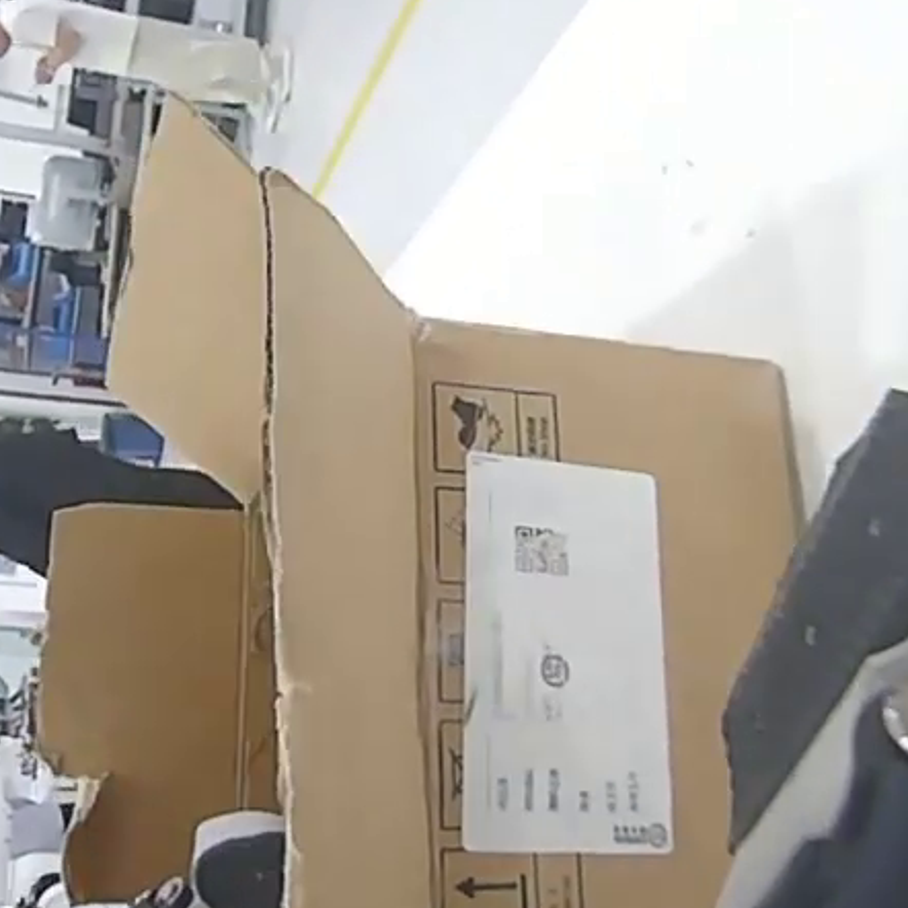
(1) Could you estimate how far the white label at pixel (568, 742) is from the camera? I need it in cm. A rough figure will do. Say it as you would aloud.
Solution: thirty centimetres
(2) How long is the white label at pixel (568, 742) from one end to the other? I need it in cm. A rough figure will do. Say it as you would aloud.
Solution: twelve centimetres
